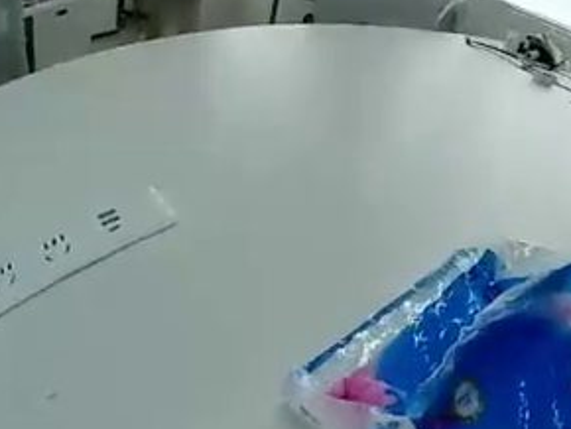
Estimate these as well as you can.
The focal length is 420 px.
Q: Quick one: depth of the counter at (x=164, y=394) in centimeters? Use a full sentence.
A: The depth of the counter at (x=164, y=394) is 16.6 cm.
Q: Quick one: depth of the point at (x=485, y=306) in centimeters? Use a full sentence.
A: The depth of the point at (x=485, y=306) is 16.4 cm.
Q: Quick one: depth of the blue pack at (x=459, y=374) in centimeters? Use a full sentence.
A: The depth of the blue pack at (x=459, y=374) is 13.4 cm.
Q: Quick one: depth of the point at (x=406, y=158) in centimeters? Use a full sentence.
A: The depth of the point at (x=406, y=158) is 36.5 cm.
